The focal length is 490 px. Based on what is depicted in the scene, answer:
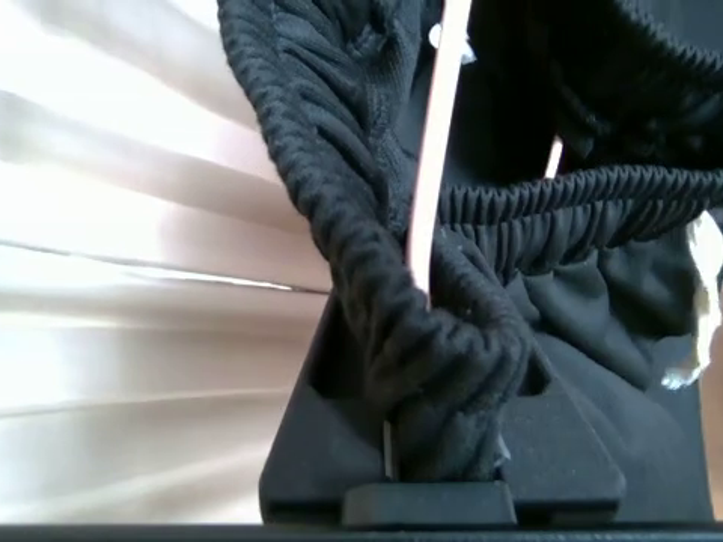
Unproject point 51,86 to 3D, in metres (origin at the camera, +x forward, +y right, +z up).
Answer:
(0.700, -0.438, 0.262)

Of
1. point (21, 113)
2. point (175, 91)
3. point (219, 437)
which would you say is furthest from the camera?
point (219, 437)

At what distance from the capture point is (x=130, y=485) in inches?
36.20

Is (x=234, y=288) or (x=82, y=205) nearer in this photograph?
(x=82, y=205)

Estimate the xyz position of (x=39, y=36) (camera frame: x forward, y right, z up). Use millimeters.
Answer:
(675, -439, 321)

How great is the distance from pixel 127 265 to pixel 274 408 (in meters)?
0.537

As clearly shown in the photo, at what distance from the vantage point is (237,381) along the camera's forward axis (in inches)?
42.32

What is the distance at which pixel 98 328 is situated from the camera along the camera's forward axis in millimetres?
804

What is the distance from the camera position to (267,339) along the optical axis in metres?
1.128

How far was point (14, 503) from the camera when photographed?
0.755 metres

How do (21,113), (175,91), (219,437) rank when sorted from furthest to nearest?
(219,437)
(175,91)
(21,113)

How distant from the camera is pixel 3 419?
0.717 metres

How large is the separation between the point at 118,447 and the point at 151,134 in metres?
0.555

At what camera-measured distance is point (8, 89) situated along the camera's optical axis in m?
0.663

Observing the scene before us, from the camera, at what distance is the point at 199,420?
101.9 centimetres

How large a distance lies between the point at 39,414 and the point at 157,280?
10.63 inches

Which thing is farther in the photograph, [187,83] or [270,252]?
[270,252]

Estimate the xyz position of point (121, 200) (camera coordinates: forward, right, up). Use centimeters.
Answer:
(81.3, -39.5, 11.5)

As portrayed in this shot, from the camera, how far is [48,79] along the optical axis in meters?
0.694

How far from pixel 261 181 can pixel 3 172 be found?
456 millimetres

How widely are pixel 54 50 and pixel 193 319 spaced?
0.491 metres

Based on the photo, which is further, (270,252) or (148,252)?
(270,252)

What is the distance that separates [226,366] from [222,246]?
25.7 cm
